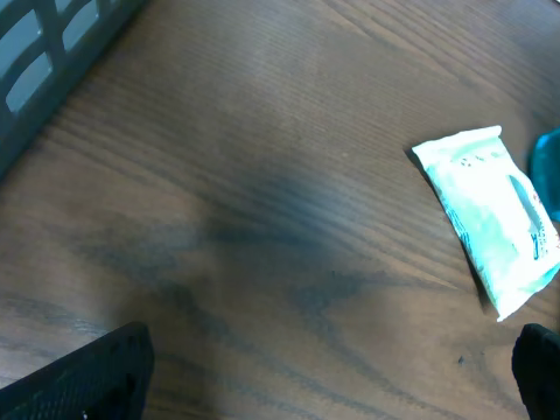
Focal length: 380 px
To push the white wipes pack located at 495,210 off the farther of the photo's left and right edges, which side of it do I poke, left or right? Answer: Right.
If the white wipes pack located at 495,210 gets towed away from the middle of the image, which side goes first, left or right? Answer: Right.
